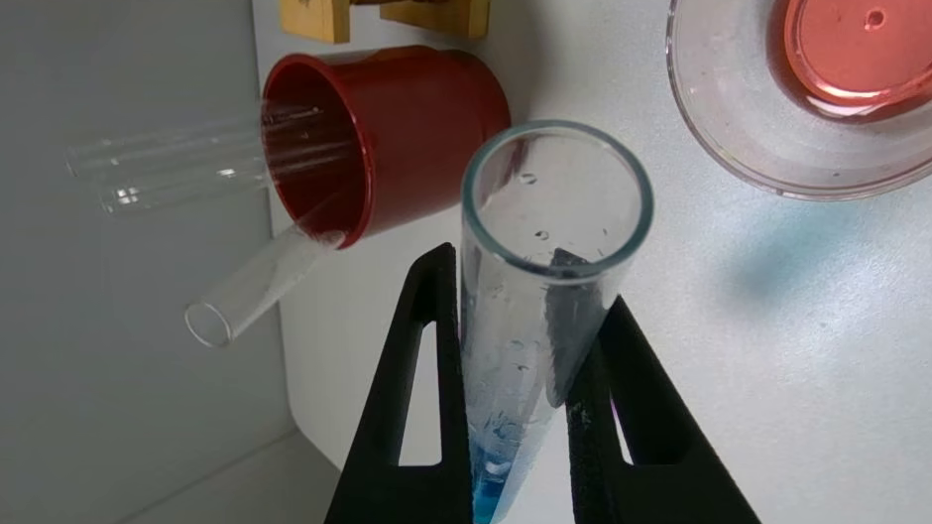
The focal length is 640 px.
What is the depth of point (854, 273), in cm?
21.4
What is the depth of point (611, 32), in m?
0.249
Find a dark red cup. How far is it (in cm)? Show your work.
Location: (408, 103)
Edge pixels: (381, 50), (392, 226)
Size in pixels = √((392 − 381)² + (226 − 50)²) = 176 px
Actual size ≈ 7.3 cm
Distance = focal length × actual size / size in pixels = 640 × 7.3 / 176 = 26.5 cm
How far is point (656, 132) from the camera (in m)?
0.249
